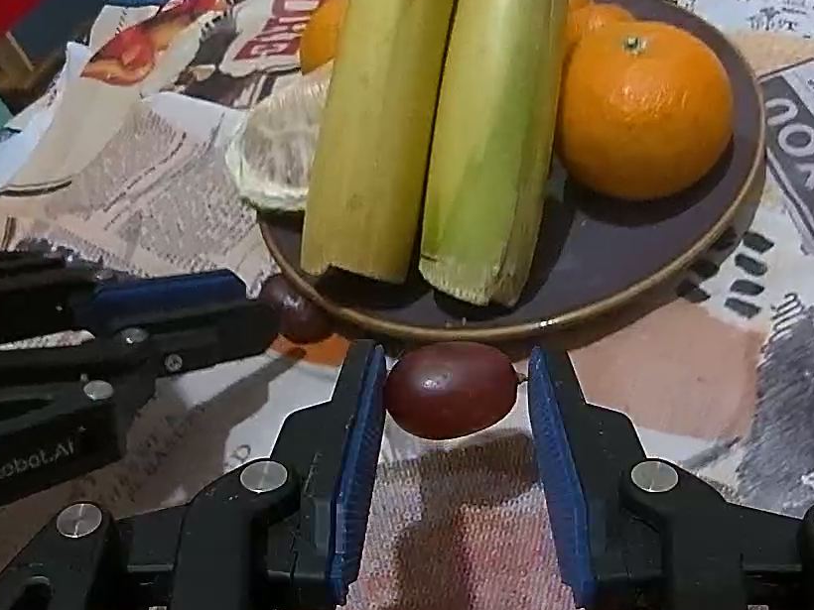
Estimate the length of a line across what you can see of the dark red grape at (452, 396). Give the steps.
True size: about 2.0 cm
Edge pixels: (452, 342), (452, 439)
Size in the image = 439 - 342 = 97 px
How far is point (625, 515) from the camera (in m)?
0.07
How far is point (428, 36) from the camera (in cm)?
17.2
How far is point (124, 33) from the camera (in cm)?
42.5
